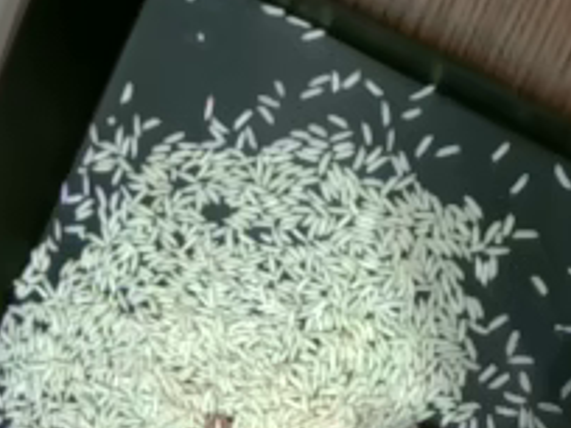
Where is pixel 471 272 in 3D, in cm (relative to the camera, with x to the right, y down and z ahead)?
(5.1, 1.6, 24.6)

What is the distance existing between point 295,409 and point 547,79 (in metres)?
0.12

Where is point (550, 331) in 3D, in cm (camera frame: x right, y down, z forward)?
(7.2, 3.2, 24.3)

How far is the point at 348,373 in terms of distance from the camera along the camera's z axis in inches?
10.18

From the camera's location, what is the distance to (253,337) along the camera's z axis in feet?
0.87

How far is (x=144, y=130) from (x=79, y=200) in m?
0.03

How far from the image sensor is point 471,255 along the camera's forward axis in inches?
9.67

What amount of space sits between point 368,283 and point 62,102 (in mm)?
101

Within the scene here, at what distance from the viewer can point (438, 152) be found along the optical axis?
0.24m

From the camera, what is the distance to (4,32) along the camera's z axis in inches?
10.68

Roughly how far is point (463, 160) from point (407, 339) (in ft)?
0.17

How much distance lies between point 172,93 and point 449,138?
0.08 m

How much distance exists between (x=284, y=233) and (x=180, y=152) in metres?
0.04

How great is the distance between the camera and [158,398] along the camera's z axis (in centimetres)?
27.7

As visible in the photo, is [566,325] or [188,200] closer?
[566,325]

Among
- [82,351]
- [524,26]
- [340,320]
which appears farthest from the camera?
[82,351]

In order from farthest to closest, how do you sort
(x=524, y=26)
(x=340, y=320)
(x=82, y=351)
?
(x=82, y=351) → (x=340, y=320) → (x=524, y=26)

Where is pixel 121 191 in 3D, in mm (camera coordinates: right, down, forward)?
(-48, -7, 272)

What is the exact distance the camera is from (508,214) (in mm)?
242

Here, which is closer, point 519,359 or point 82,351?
point 519,359

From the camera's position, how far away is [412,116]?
0.24 m

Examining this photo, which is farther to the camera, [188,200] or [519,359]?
[188,200]

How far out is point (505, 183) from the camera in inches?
9.48
